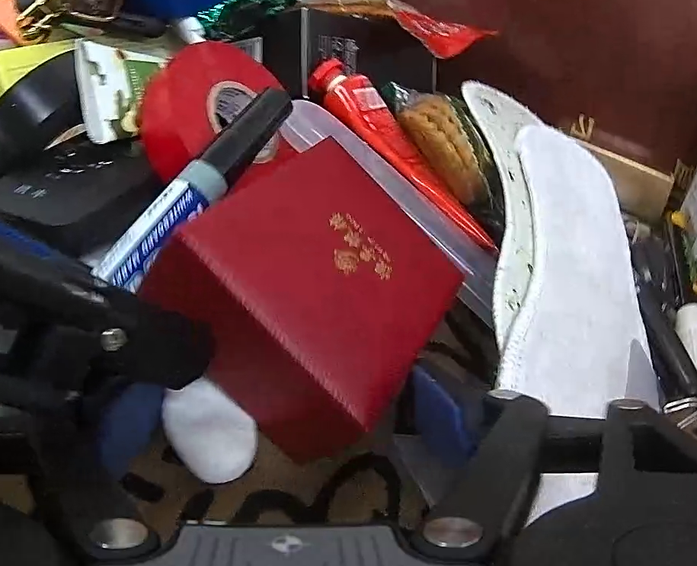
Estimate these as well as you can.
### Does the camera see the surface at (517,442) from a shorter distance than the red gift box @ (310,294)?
Yes

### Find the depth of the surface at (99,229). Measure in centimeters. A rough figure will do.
17

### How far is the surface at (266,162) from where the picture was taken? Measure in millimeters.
190

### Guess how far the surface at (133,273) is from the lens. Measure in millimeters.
151

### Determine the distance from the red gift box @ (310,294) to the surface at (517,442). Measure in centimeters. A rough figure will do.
7

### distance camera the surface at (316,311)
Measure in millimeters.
143

